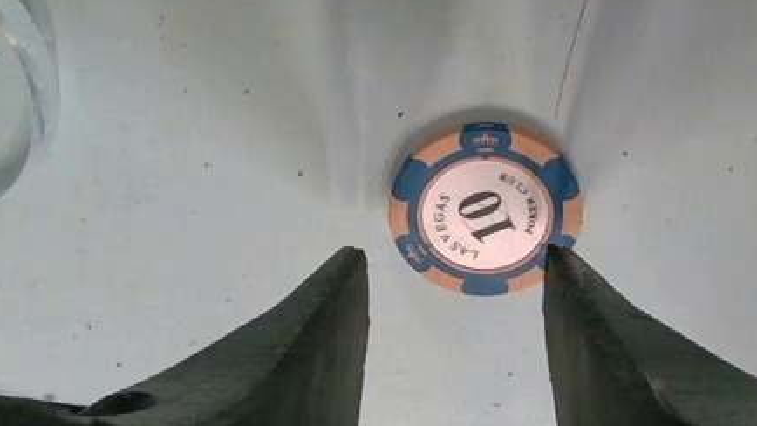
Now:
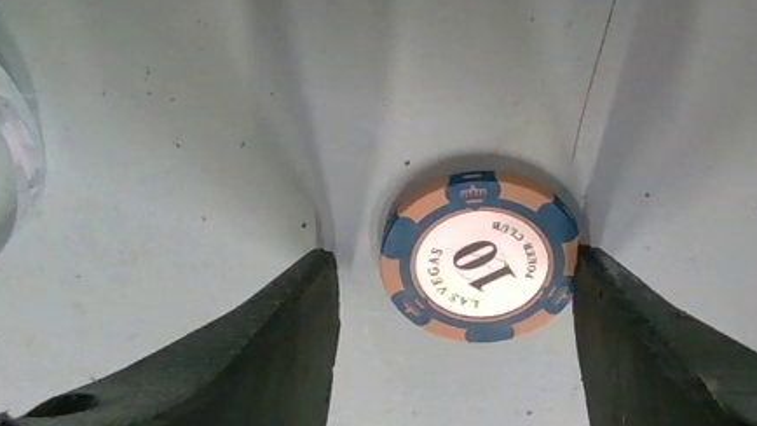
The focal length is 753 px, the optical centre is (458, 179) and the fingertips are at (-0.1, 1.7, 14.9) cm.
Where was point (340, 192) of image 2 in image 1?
[337, 142]
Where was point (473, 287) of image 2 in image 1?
[474, 237]
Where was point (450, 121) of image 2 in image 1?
[443, 75]
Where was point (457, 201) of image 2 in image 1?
[469, 148]
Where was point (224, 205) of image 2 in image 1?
[226, 152]
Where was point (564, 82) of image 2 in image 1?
[549, 40]
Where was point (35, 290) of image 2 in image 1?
[40, 232]
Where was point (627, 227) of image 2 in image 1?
[607, 186]
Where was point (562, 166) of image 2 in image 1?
[552, 123]
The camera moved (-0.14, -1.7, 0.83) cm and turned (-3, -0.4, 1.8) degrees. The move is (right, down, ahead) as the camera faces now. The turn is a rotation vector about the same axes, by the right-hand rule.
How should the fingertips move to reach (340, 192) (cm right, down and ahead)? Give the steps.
Match in image 1: (337, 142)
Lens distortion: small
With the camera's turn undone = (337, 142) rotated by (3, 0.4, -1.8) degrees = (340, 106)
Disparity in y = 106 - 192 = -86 px
Pixels from centre = 106 - 179 = -73 px
Depth = (focal length * move down - pixels from centre * move ahead) / disparity = (753 * (-1.7) - (-73) * 0.83) / (-86) = (-1280.1 - (-60.59)) / (-86) = -1219.51 / (-86) = 14.2 cm
Right of the camera = (x - centre x) * depth / focal length = (340 - 458) * 14.2 / 753 = -2.2 cm
Down from the camera = (y - centre y) * depth / focal length = (192 - 179) * 14.2 / 753 = 0.2 cm
Offset = (right, down, depth) - fingertips = (-2.2, 0.2, 14.2) - (-0.1, 1.7, 14.9) = (-2.1, -1.5, -0.7) cm
Between the fingers? maybe
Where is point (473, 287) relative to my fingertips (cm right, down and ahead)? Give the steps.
Match in image 1: (474, 237)
Lens distortion: small
With the camera's turn undone = (474, 237) rotated by (3, 0.4, -1.8) degrees = (480, 197)
Disparity in y = 197 - 287 = -90 px
Pixels from centre = 197 - 179 = 18 px
Depth = (focal length * move down - pixels from centre * move ahead) / disparity = (753 * (-1.7) - 18 * 0.83) / (-90) = (-1280.1 - 14.94) / (-90) = -1295.04 / (-90) = 14.4 cm
Right of the camera = (x - centre x) * depth / focal length = (473 - 458) * 14.4 / 753 = 0.3 cm
Down from the camera = (y - centre y) * depth / focal length = (287 - 179) * 14.4 / 753 = 2.1 cm
Offset = (right, down, depth) - fingertips = (0.3, 2.1, 14.4) - (-0.1, 1.7, 14.9) = (0.4, 0.4, -0.5) cm
Between the fingers? yes
